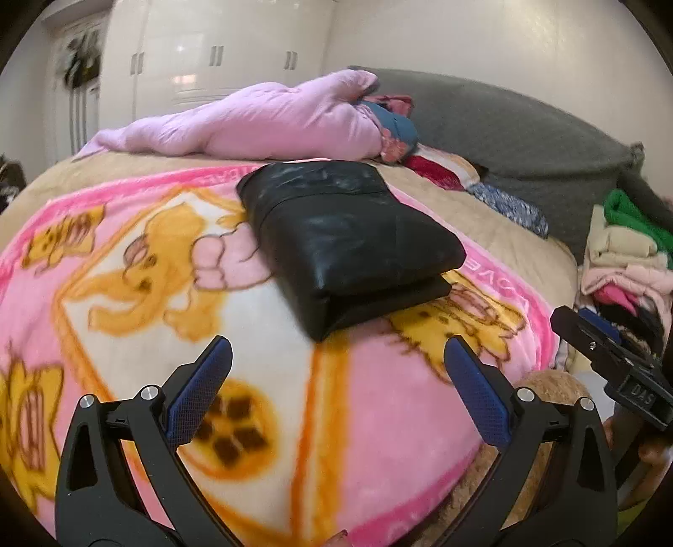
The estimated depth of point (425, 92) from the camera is 1250 mm.
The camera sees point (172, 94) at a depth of 1645 mm.
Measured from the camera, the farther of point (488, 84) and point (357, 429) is point (488, 84).
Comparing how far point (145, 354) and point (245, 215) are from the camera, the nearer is point (145, 354).
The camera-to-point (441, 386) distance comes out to 219 mm.
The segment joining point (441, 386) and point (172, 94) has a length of 2774 mm.
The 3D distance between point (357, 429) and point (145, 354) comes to 211 mm.
